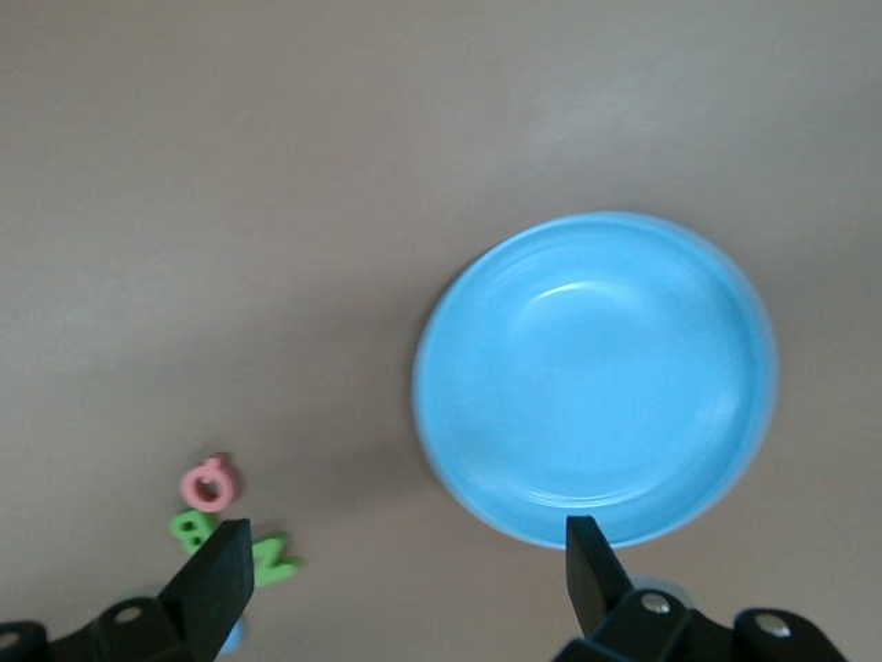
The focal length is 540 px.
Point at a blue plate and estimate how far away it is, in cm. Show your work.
Pixel: (596, 373)
Edges: (413, 383), (774, 375)
Span in pixels = √((774 − 413)² + (383 − 375)²) = 361 px
Real span ≈ 20.0 cm
Depth = focal length × real span / span in pixels = 540 × 20.0 / 361 = 29.9 cm
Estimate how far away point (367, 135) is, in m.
0.303
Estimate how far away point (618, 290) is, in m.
0.308
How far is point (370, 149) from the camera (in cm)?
30.4
